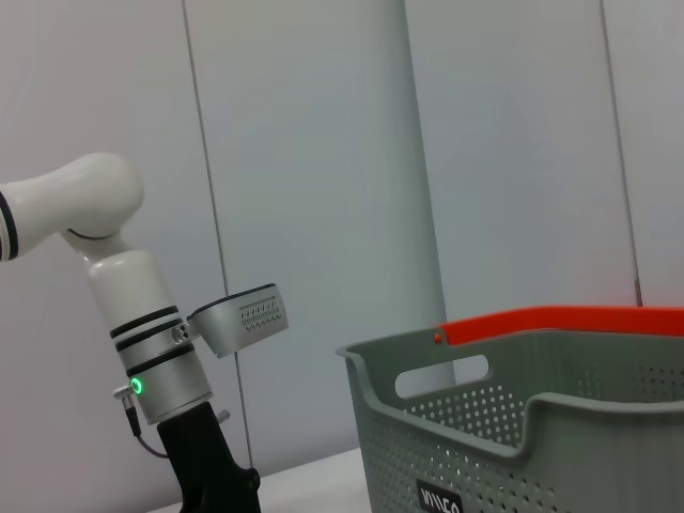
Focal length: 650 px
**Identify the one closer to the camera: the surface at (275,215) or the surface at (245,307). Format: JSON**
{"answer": "surface at (245,307)"}

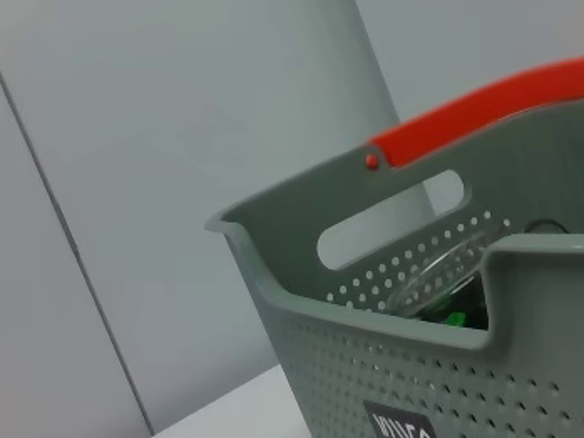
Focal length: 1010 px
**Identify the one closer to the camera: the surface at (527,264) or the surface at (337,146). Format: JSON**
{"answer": "surface at (527,264)"}

